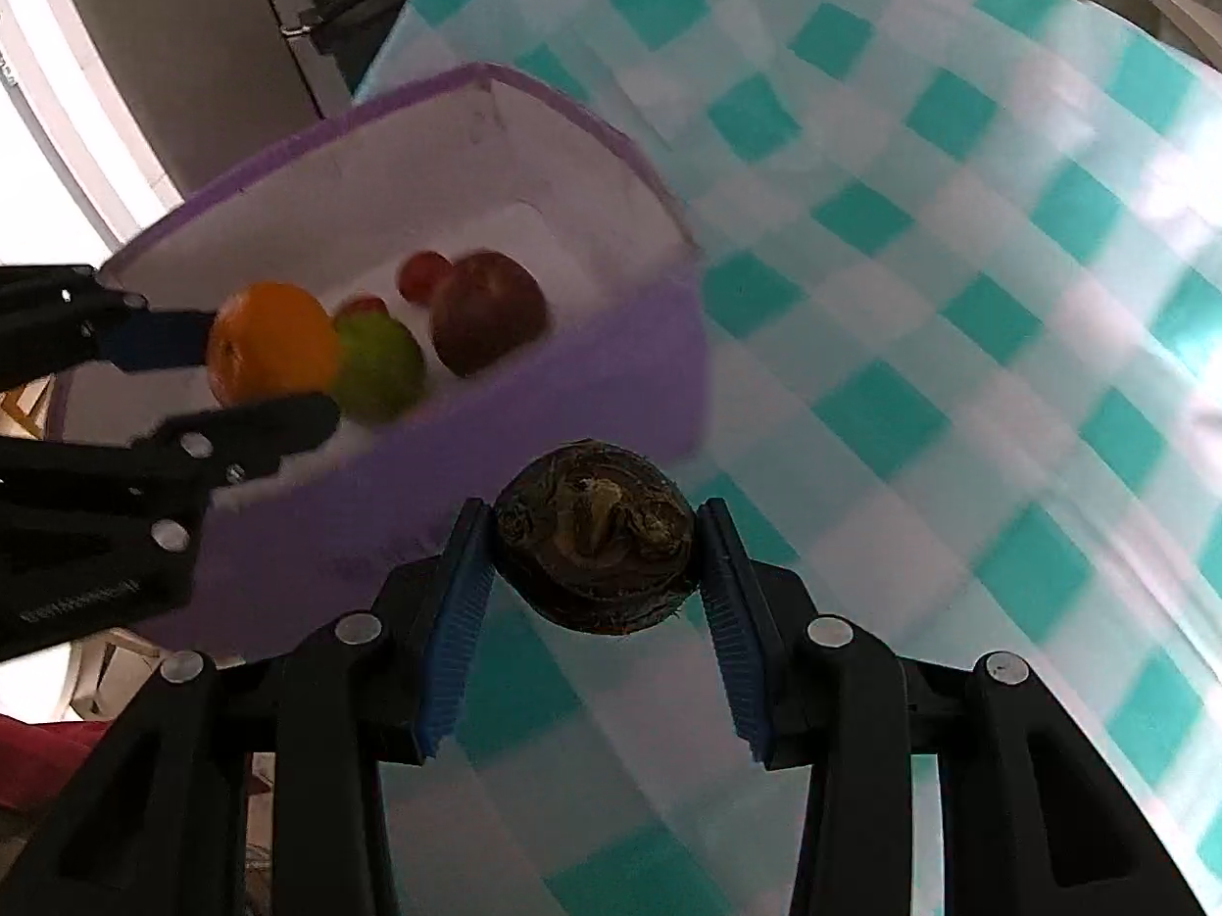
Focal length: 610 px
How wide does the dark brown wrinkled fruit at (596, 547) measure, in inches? Looks like 1.6 in.
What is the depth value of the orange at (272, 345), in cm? That's 14.4 cm.
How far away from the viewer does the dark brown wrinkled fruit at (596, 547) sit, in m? Somewhere near 0.106 m.
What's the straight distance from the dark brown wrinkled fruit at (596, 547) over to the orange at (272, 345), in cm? Approximately 10.1 cm.
